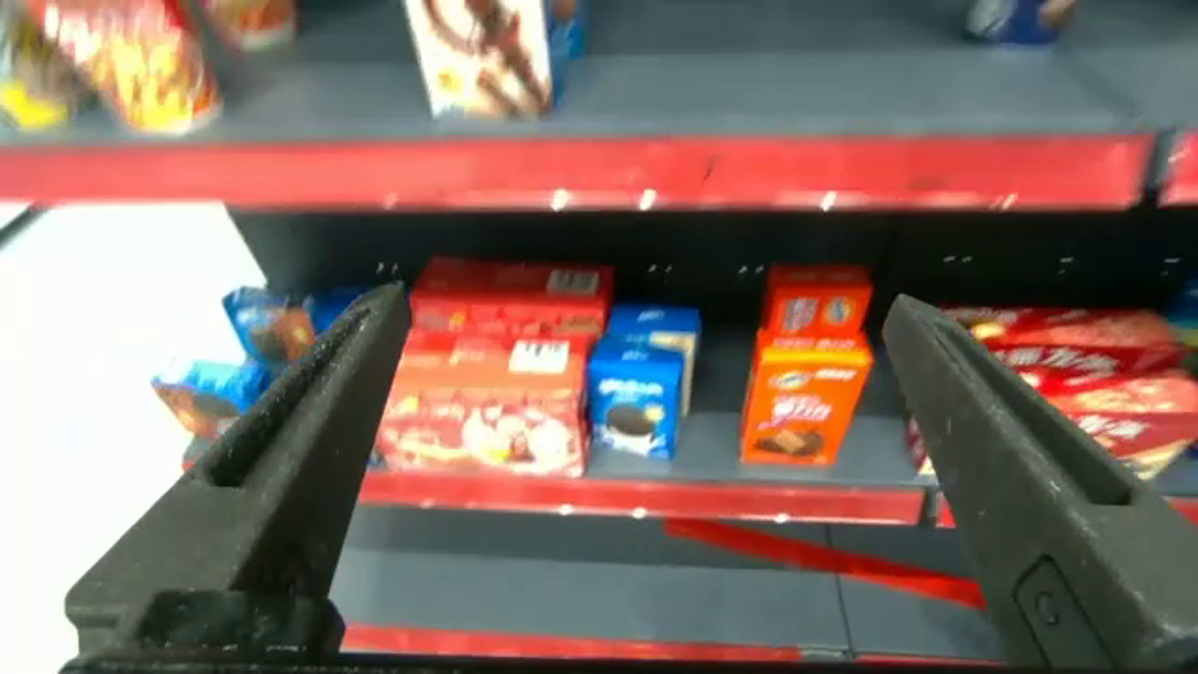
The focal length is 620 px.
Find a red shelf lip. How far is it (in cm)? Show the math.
Pixel: (693, 171)
Opposite edges: (575, 139), (575, 208)
Size in pixels = 208 − 139 = 69 px
Actual size ≈ 4.3 cm
Distance = focal length × actual size / size in pixels = 620 × 4.3 / 69 = 38.6 cm
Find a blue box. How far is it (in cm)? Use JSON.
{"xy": [633, 373], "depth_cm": 62.4}
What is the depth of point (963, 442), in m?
0.096
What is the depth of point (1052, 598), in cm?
7.7
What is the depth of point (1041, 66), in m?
0.430
